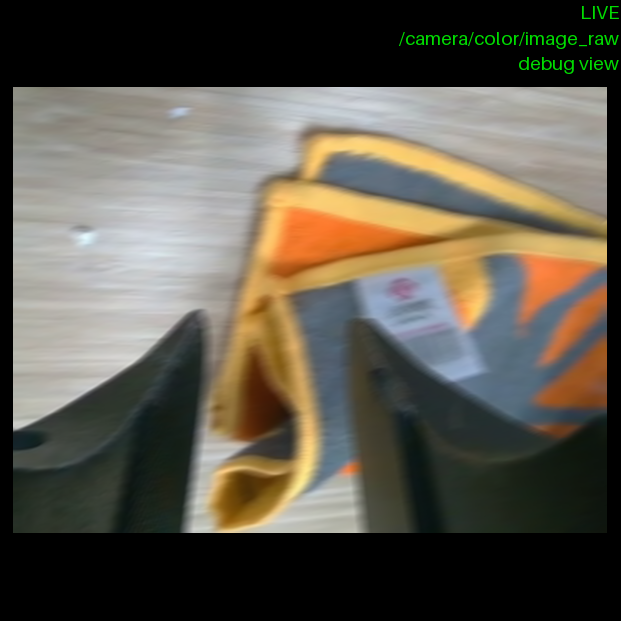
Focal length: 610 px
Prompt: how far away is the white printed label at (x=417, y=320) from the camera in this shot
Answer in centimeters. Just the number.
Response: 22.0

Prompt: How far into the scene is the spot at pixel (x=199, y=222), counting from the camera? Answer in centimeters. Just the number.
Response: 20.8

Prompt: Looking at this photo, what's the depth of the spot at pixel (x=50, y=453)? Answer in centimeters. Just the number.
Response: 7.1

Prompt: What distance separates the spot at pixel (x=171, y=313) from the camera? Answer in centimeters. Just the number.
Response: 22.5

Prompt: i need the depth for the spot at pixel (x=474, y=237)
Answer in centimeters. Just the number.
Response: 23.4

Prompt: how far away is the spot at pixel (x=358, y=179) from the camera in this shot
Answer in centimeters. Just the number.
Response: 21.3

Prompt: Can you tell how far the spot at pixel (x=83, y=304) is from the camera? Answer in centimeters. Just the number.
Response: 21.2

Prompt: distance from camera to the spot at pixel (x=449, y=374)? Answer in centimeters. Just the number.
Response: 21.7

